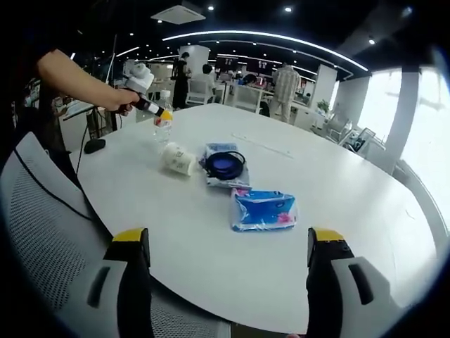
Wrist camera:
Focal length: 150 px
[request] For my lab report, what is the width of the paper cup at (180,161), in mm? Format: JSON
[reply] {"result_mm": 57}
